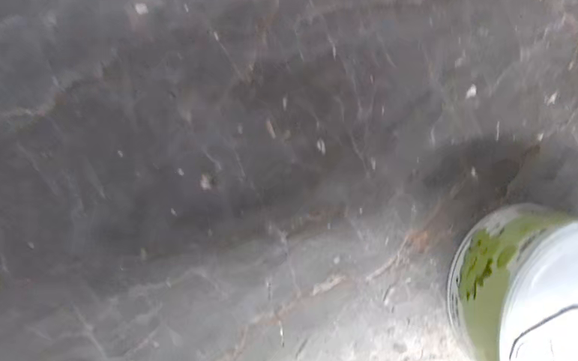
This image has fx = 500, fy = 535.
In camera coordinates, pixel column 242, row 338 has a depth of 22.0 cm.
The camera depth at pixel column 294, row 207 is 21.8 cm.
The estimated depth of pixel column 429, row 331 from the camera is 21.7 cm.
The direct distance between pixel column 429, row 331 and pixel column 434, row 323 works out to 0.4 cm.
Pixel column 53, row 138 lies at a distance from pixel column 305, row 347 of about 12.3 cm.
